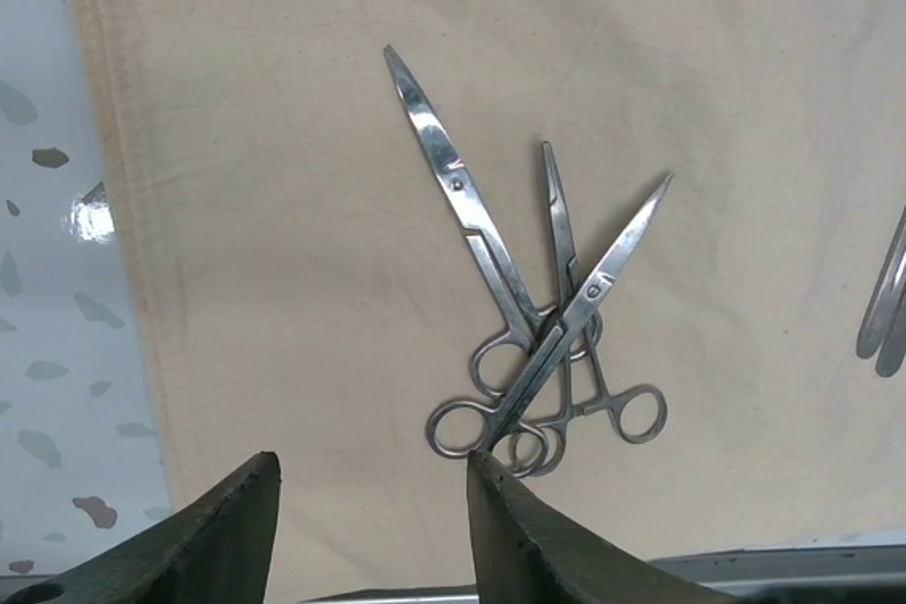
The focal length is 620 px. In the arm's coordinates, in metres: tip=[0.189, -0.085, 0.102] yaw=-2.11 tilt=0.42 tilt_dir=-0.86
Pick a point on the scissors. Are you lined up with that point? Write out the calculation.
Scissors: at (522, 319)
Where the gripper would land: (349, 318)
Offset right in the image ≈ 0.066 m
Offset up in the image ≈ -0.003 m
Image right, in the arm's axes = (cos(yaw), sin(yaw)) = (cos(-2.11), sin(-2.11)) = (-0.513, -0.858)
Image up, in the arm's axes = (-sin(yaw), cos(yaw)) = (0.858, -0.513)
Move = offset right * image right + offset up * image up = 0.066 * (-0.513, -0.858) + (-0.003) * (0.858, -0.513) = (-0.036, -0.055) m
New position = tip + move = (0.189, -0.085) + (-0.036, -0.055) = (0.153, -0.140) m
Distance to move = sqrt((-0.036)^2 + (-0.055)^2) = 0.066 m
Lined up (within 0.02 m)? 0.066 >= 0.02, so no
